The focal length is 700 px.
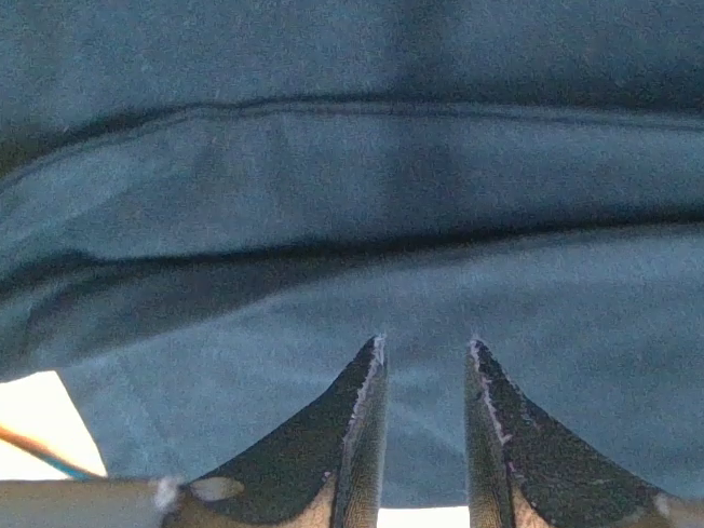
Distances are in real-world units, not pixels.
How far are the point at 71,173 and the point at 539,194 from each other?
106mm

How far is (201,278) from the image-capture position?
0.185 meters

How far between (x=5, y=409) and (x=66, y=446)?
0.025 m

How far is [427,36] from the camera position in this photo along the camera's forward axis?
13.2 cm

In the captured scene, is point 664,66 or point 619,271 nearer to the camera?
point 664,66

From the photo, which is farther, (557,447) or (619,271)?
(619,271)

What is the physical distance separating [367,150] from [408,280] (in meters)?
0.037

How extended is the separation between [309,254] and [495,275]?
46mm

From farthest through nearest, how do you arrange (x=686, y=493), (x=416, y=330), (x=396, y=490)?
1. (x=396, y=490)
2. (x=686, y=493)
3. (x=416, y=330)

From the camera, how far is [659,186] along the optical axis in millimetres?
145

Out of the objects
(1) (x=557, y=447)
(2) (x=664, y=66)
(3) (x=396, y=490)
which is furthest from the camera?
(3) (x=396, y=490)

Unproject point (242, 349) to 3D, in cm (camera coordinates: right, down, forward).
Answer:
(-3.1, 2.4, 20.4)

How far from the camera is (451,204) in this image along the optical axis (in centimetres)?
15.9

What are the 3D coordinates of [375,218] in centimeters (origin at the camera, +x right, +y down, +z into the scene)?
(0.6, -1.1, 16.7)

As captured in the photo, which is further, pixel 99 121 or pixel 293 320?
pixel 293 320

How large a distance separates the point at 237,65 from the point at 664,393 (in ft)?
0.474

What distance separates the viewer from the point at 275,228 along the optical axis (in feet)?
0.570

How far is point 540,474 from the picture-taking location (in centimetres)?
7.7

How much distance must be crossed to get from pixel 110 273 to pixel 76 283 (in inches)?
0.40

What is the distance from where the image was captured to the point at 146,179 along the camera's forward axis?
0.170m

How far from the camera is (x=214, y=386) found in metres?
0.223

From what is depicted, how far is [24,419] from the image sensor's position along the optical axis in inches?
10.16

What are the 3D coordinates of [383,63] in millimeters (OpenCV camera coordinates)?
(7, -40, 138)
